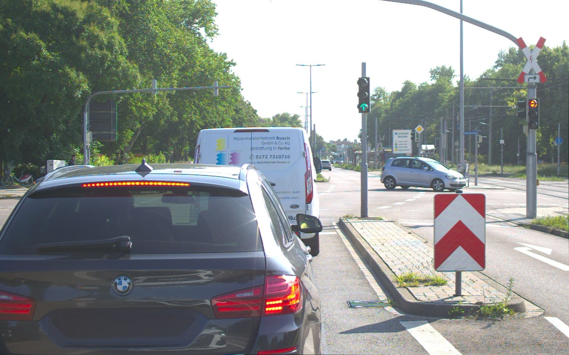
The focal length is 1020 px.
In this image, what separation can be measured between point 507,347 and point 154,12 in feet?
197

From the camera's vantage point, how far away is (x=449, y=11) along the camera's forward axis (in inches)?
1055

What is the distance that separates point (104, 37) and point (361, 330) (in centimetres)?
5105

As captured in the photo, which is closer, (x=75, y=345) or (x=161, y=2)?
(x=75, y=345)

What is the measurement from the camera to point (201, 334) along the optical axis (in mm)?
4618

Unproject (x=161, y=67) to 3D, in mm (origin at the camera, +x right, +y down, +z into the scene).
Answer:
(-7850, -6903, 65928)

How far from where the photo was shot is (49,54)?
55.9m

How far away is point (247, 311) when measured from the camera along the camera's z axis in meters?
4.62

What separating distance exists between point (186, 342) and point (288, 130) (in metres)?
10.5

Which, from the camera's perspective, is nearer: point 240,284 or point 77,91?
point 240,284

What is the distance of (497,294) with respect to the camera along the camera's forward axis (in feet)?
33.7

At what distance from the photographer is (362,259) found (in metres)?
15.0

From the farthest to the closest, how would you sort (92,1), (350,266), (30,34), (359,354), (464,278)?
1. (92,1)
2. (30,34)
3. (350,266)
4. (464,278)
5. (359,354)

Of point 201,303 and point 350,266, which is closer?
point 201,303

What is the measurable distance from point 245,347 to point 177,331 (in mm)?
315

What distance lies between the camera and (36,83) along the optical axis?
55360mm

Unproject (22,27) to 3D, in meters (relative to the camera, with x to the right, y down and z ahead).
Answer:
(-14.31, -8.00, 55.89)

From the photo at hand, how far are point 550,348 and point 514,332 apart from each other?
1.98ft

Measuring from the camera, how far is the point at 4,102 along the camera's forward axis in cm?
5732

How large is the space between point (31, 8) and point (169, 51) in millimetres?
11247

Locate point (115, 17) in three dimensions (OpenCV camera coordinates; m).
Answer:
(-9.94, -9.25, 60.41)

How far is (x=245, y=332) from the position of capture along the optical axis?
4.53 meters

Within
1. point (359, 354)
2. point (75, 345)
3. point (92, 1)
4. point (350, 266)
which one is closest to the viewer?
point (75, 345)
